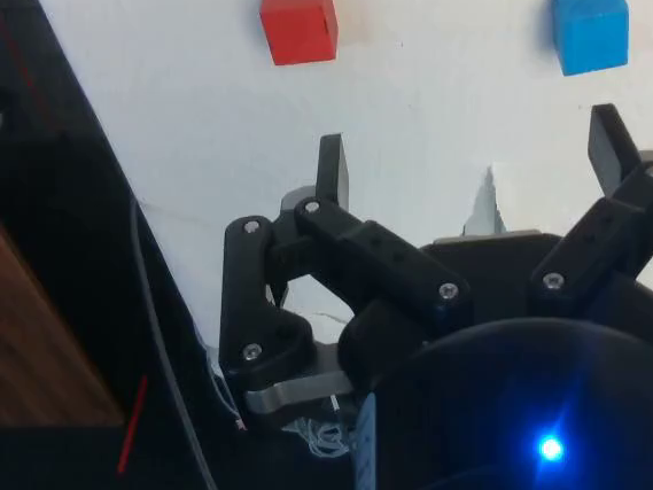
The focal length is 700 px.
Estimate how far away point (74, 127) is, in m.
1.629
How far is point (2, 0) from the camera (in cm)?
143.8
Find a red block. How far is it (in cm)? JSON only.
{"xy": [300, 17], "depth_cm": 53.0}
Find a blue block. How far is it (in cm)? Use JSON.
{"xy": [591, 26], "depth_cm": 52.7}
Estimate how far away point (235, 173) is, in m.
0.715
